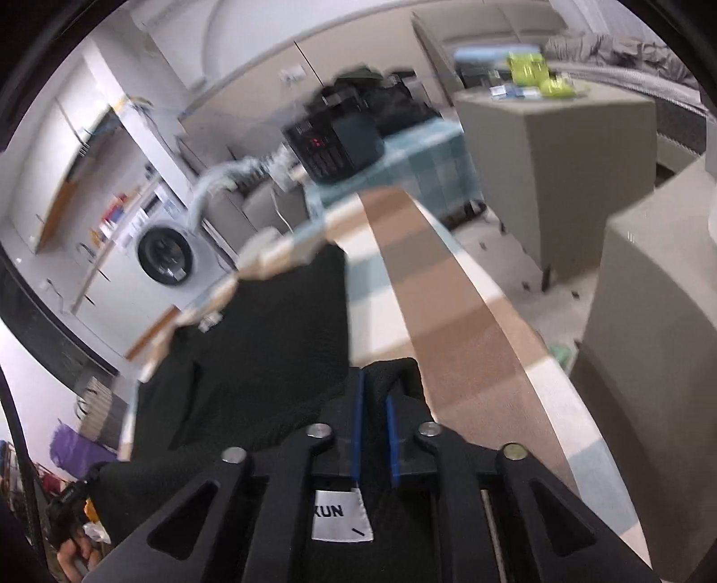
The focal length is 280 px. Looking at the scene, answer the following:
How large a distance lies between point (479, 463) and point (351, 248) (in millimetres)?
283

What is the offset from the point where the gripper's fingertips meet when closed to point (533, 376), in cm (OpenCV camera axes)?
(9.7, 0.4, 0.8)

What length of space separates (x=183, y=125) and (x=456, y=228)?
1990mm

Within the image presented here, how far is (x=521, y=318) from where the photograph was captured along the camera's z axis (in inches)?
6.50

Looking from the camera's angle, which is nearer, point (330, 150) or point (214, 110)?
point (330, 150)

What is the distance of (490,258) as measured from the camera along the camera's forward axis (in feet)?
2.407

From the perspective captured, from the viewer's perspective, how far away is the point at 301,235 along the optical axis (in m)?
0.415

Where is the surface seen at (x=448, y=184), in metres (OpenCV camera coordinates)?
(0.252, -0.387, 0.772)

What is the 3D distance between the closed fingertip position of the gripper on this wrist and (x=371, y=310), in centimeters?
11.0

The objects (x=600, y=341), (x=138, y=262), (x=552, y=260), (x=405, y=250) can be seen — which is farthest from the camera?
(x=138, y=262)

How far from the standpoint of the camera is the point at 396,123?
0.850 metres

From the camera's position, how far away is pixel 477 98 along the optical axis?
0.426m

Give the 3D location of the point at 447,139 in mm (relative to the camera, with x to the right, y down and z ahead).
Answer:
(234, -499, 677)

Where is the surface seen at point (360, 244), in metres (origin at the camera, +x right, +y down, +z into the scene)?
(-0.009, -0.074, 0.315)

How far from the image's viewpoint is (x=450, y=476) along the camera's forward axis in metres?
0.058

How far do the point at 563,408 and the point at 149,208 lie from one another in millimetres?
1905

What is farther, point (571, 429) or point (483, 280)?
point (483, 280)

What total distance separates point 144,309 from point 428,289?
7.214ft

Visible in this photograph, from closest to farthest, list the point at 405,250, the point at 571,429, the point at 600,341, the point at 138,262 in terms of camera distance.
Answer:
the point at 571,429
the point at 600,341
the point at 405,250
the point at 138,262

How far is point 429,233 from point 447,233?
0.021 m

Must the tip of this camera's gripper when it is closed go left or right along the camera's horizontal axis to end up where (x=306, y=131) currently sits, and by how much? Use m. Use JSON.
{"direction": "left", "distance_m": 0.171}

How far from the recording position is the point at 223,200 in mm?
1190

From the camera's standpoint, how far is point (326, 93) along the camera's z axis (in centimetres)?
133.9

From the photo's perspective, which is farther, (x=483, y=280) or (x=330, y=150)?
(x=330, y=150)

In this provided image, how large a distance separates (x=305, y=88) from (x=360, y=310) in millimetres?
2001

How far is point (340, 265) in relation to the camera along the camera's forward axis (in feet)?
0.922

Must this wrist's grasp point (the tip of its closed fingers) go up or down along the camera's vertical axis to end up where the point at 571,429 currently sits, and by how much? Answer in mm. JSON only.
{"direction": "down", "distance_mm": 30}
